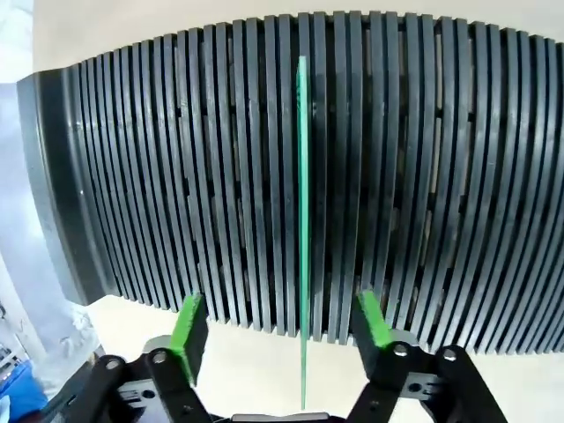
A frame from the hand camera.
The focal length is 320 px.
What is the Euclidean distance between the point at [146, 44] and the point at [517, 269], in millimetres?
237 millimeters
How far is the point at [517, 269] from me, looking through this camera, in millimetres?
137 millimeters
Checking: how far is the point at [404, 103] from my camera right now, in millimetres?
131 millimeters
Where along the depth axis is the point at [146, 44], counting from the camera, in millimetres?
149 millimeters
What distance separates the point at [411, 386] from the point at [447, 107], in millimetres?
115 millimeters
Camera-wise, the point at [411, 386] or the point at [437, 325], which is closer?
the point at [411, 386]
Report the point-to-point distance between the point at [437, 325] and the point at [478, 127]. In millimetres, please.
111 millimeters
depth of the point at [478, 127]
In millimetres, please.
120 millimeters
